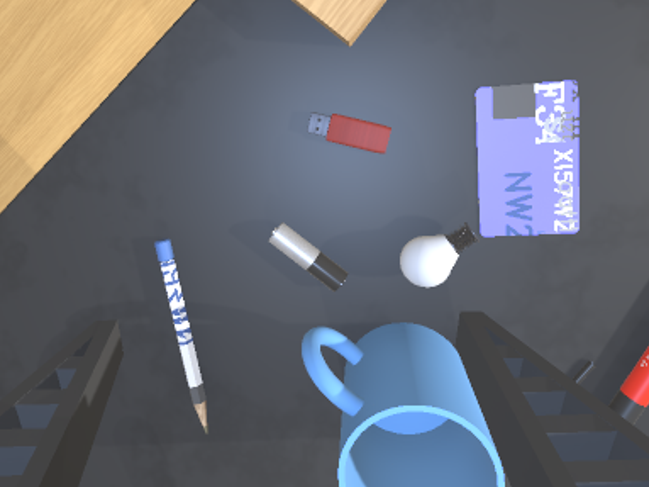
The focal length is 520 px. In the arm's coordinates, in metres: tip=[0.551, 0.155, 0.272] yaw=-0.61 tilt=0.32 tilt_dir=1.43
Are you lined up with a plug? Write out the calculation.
Plug: at (351, 131)
Where the gripper would land: (340, 170)
Error right in the image ≈ 0.007 m
Error up in the image ≈ 0.023 m
Image right, in the arm's axes = (cos(yaw), sin(yaw)) = (cos(-0.61), sin(-0.61)) = (0.820, -0.573)
Image up, in the arm's axes = (-sin(yaw), cos(yaw)) = (0.573, 0.820)
Move = error right × image right + error up × image up = 0.007 × (0.820, -0.573) + 0.023 × (0.573, 0.820) = (0.019, 0.015) m
New position = tip + move = (0.551, 0.155) + (0.019, 0.015) = (0.570, 0.170) m
Length of the move = √(0.019² + 0.015²) = 0.024 m
Lined up (within 0.02 m)? 0.024 ≥ 0.02, so no
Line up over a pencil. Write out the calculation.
Pencil: at (182, 328)
Where the gripper would land: (340, 170)
Error right in the image ≈ -0.101 m
Error up in the image ≈ -0.100 m
Image right, in the arm's axes = (cos(yaw), sin(yaw)) = (cos(-0.61), sin(-0.61)) = (0.820, -0.573)
Image up, in the arm's axes = (-sin(yaw), cos(yaw)) = (0.573, 0.820)
Move = error right × image right + error up × image up = -0.101 × (0.820, -0.573) + (-0.100) × (0.573, 0.820) = (-0.140, -0.024) m
New position = tip + move = (0.551, 0.155) + (-0.140, -0.024) = (0.411, 0.131) m
Length of the move = √((-0.140)² + (-0.024)²) = 0.142 m
Lined up before the move (within 0.02 m)? 0.142 ≥ 0.02, so no
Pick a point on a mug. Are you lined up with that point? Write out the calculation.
Mug: at (405, 440)
Where the gripper would land: (340, 170)
Error right in the image ≈ 0.039 m
Error up in the image ≈ -0.166 m
Image right, in the arm's axes = (cos(yaw), sin(yaw)) = (cos(-0.61), sin(-0.61)) = (0.820, -0.573)
Image up, in the arm's axes = (-sin(yaw), cos(yaw)) = (0.573, 0.820)
Move = error right × image right + error up × image up = 0.039 × (0.820, -0.573) + (-0.166) × (0.573, 0.820) = (-0.063, -0.158) m
New position = tip + move = (0.551, 0.155) + (-0.063, -0.158) = (0.488, -0.003) m
Length of the move = √((-0.063)² + (-0.158)²) = 0.170 m
Lined up (within 0.02 m)? 0.170 ≥ 0.02, so no
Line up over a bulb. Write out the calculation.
Bulb: at (434, 257)
Where the gripper would land: (340, 170)
Error right in the image ≈ 0.052 m
Error up in the image ≈ -0.044 m
Image right, in the arm's axes = (cos(yaw), sin(yaw)) = (cos(-0.61), sin(-0.61)) = (0.820, -0.573)
Image up, in the arm's axes = (-sin(yaw), cos(yaw)) = (0.573, 0.820)
Move = error right × image right + error up × image up = 0.052 × (0.820, -0.573) + (-0.044) × (0.573, 0.820) = (0.017, -0.066) m
New position = tip + move = (0.551, 0.155) + (0.017, -0.066) = (0.568, 0.089) m
Length of the move = √(0.017² + (-0.066)²) = 0.068 m
Lined up before the move (within 0.02 m)? 0.068 ≥ 0.02, so no
